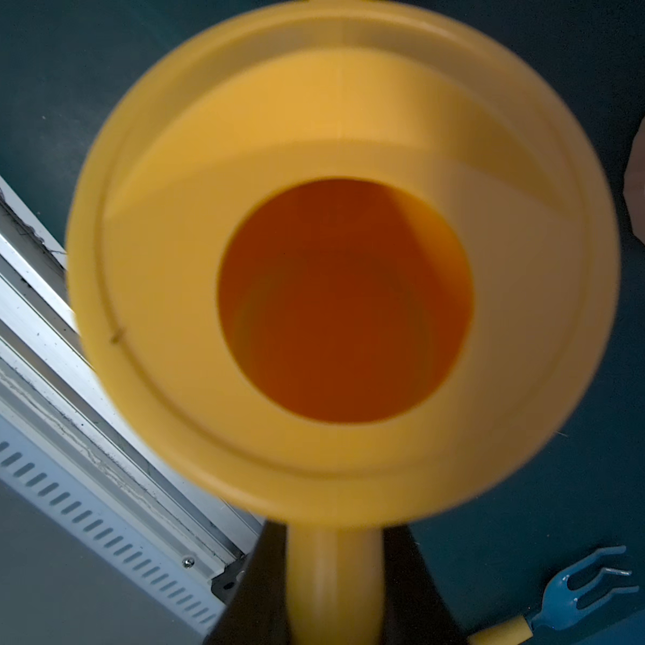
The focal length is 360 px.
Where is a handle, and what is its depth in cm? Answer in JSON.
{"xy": [336, 560], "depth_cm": 5.6}
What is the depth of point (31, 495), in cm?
28.2
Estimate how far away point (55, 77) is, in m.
0.184
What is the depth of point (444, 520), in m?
0.328
